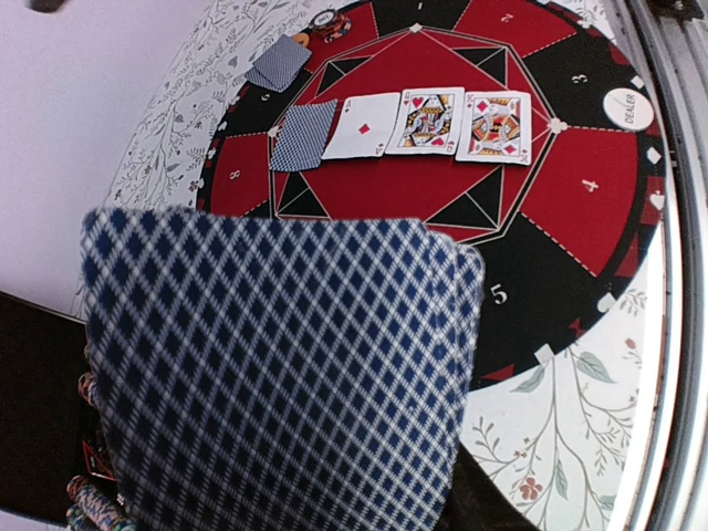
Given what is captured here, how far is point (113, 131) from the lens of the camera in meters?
0.53

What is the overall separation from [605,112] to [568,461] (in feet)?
0.92

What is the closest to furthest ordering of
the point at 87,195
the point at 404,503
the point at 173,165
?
the point at 404,503
the point at 173,165
the point at 87,195

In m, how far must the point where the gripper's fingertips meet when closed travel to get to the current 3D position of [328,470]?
0.04

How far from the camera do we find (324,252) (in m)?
0.06

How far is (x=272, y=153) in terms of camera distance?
1.274 ft

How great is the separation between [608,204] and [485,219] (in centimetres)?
10.1

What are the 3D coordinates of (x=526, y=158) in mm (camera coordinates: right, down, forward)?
(140, -81, 272)

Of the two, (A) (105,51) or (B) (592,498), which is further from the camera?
(A) (105,51)

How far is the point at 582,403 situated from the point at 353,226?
23.6 cm

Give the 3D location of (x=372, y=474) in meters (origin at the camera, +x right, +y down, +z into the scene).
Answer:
(0.004, 0.039, 0.061)

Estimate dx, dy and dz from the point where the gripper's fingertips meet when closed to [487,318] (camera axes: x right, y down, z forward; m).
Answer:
(0.096, -0.011, 0.160)

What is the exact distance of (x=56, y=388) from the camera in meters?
0.35

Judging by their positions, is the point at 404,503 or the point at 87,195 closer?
the point at 404,503

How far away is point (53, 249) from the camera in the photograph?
0.46 meters

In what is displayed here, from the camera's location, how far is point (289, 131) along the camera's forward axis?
388mm

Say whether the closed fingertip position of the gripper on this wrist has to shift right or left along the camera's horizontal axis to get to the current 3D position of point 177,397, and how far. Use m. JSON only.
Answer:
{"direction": "left", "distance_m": 0.025}

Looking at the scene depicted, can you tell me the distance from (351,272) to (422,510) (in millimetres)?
52

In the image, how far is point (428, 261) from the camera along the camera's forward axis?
0.07m

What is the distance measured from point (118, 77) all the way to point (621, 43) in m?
0.72

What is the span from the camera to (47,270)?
44.9 cm

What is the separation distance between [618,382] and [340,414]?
9.46 inches

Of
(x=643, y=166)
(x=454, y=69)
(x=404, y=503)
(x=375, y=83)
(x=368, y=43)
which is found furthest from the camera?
(x=368, y=43)

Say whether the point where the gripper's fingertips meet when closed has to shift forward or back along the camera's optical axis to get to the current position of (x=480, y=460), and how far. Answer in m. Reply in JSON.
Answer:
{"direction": "forward", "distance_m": 0.131}

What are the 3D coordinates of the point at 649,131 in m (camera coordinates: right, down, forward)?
(0.252, -0.109, 0.236)

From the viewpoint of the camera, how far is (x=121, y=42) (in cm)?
49.4
